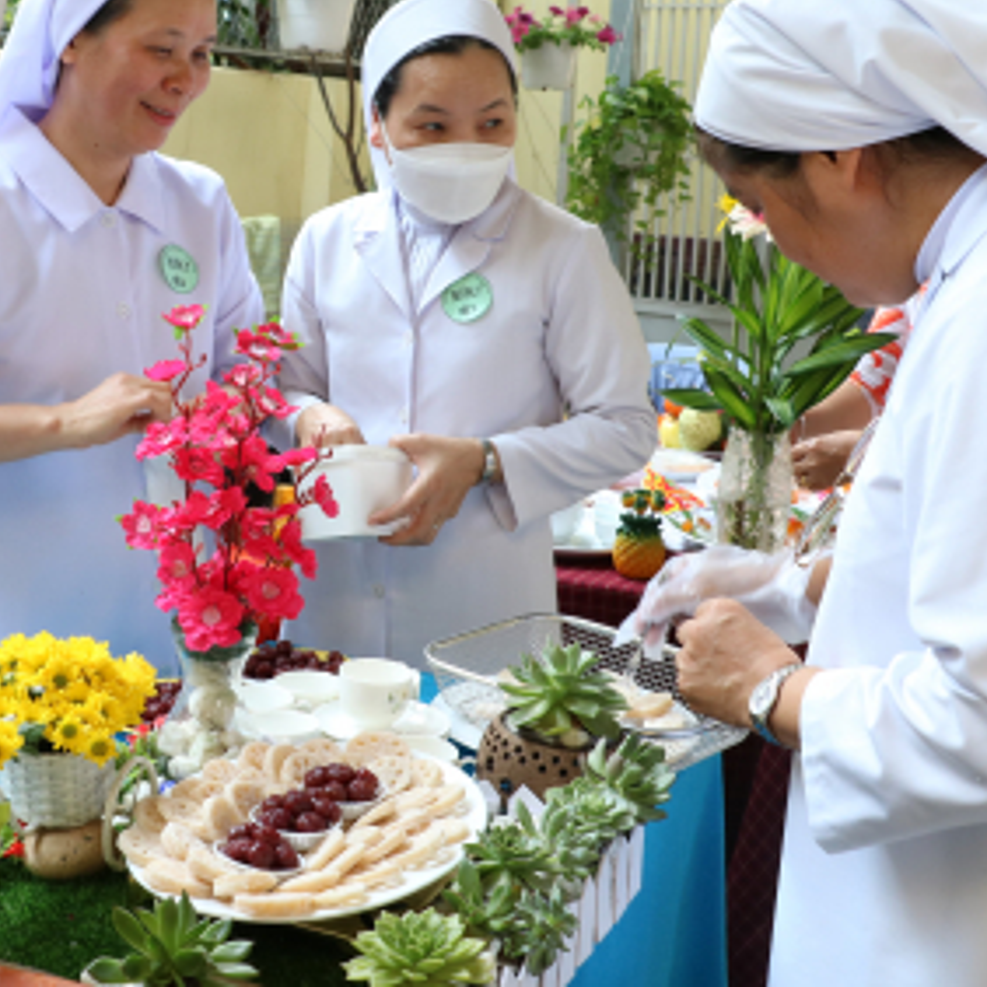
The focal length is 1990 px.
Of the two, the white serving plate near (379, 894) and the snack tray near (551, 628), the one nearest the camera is the white serving plate.
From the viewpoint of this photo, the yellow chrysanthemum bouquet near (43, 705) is 1.77 m away.
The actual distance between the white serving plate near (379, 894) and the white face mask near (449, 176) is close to 1.07 m.
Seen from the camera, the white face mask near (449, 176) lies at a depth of 2.48 m.
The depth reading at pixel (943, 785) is 1.56 m.
